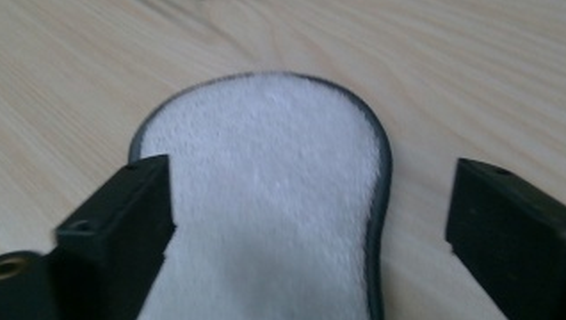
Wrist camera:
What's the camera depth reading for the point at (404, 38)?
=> Roughly 180 millimetres.
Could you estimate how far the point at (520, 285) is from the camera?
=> Roughly 76 millimetres.
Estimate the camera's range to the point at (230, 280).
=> Roughly 138 millimetres.
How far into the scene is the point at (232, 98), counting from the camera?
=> Roughly 171 millimetres.
